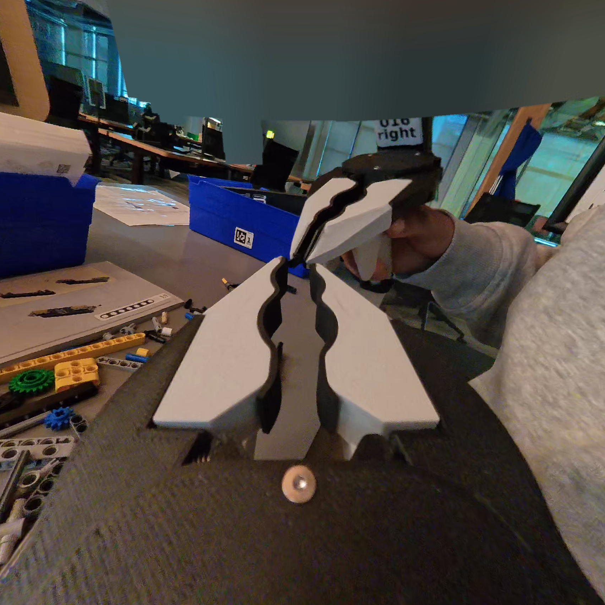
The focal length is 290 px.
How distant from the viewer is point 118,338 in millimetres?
241

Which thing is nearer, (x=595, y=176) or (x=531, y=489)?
(x=531, y=489)

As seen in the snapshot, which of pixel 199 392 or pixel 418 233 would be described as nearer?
pixel 199 392

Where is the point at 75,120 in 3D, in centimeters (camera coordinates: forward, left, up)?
(315.4, 259.0, 207.6)

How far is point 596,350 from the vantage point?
0.477 ft

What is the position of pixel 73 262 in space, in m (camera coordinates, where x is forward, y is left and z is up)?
(0.330, 0.266, 0.047)

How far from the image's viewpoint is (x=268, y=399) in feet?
0.235

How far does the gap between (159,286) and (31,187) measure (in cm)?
14.5

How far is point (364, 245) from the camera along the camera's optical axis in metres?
0.186

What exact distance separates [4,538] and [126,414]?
12.4 centimetres

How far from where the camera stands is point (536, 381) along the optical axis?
169 mm

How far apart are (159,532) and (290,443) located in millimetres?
175

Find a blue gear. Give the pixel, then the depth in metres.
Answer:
(58, 418), 0.170 metres

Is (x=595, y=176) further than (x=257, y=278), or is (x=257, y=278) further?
(x=595, y=176)

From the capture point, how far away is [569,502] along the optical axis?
12.9cm

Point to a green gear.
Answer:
[31, 381]

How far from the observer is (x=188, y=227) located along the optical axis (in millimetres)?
586

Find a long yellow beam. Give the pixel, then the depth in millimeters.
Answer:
[59,356], 210 millimeters

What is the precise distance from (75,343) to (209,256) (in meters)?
0.271

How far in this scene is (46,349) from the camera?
0.689ft

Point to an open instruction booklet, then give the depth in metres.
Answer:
[55,302], 0.262 metres
